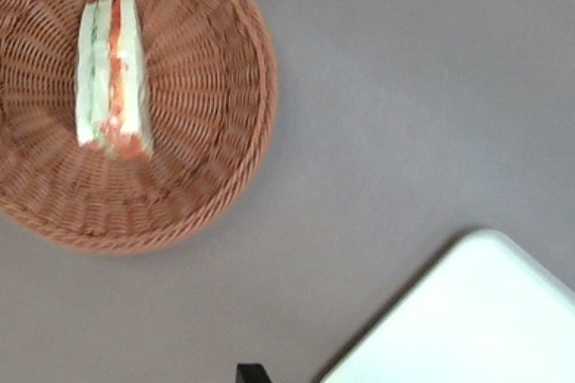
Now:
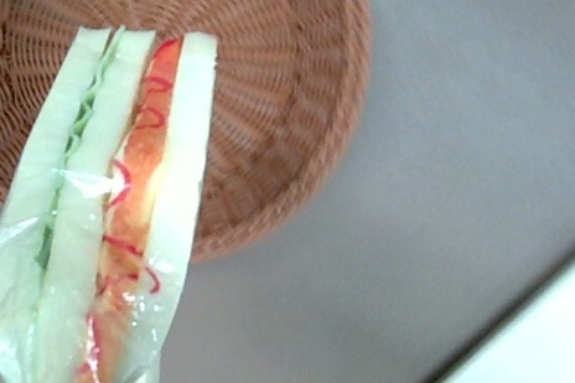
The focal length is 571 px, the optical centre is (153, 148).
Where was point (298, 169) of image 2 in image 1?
[225, 179]
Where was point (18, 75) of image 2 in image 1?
[9, 100]
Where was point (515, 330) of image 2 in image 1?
[397, 316]
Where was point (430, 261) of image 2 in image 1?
[331, 259]
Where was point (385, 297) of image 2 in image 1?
[296, 288]
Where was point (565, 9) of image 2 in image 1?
[423, 66]
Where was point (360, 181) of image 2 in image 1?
[275, 192]
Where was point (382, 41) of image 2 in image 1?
[291, 84]
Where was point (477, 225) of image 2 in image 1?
[366, 230]
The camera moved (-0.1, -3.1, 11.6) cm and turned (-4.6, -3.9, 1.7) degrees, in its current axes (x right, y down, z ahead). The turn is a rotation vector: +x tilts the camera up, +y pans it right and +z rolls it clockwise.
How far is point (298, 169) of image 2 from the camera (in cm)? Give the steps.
In image 1: (225, 179)
Lens distortion: small
With the camera's turn undone = (225, 179) rotated by (4.6, 3.9, -1.7) degrees = (265, 130)
Parallax in y = 130 − 169 = -39 px
Pixels from centre = 130 − 148 = -18 px
Depth = (focal length × move down − pixels from centre × move ahead) ÷ parallax = (571 × (-3.1) − (-18) × 11.6) ÷ (-39) = (-1770.1 − (-208.8)) ÷ (-39) = -1561.3 ÷ (-39) = 40.0 cm
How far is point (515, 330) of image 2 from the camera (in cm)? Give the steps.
In image 1: (397, 316)
Lens distortion: small
With the camera's turn undone = (397, 316) rotated by (4.6, 3.9, -1.7) degrees = (443, 264)
Parallax in x = 443 − 515 = -72 px
Pixels from centre = 443 − 153 = 290 px
Depth = (focal length × move right − pixels from centre × move ahead) ÷ parallax = (571 × (-0.1) − 290 × 11.6) ÷ (-72) = (-57.1 − 3364) ÷ (-72) = -3421.1 ÷ (-72) = 47.5 cm
